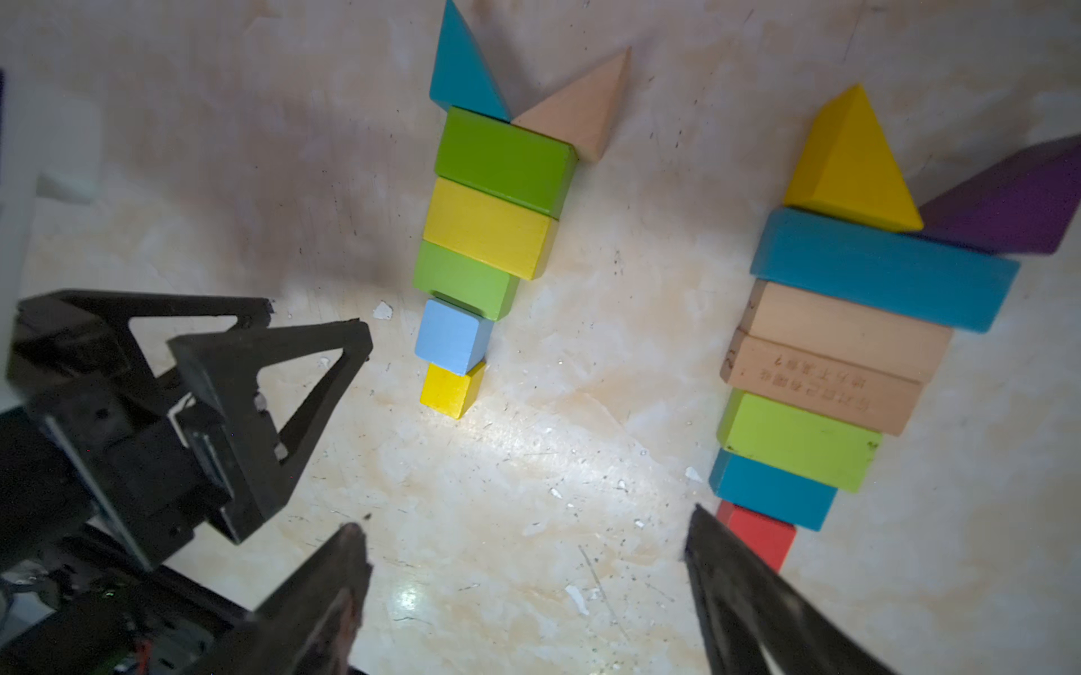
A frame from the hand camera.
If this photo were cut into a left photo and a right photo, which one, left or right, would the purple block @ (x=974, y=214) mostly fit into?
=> Right.
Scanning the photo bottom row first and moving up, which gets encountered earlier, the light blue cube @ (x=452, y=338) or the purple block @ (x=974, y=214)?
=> The light blue cube.
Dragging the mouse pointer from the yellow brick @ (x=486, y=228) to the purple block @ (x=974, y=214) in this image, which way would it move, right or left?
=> Right.
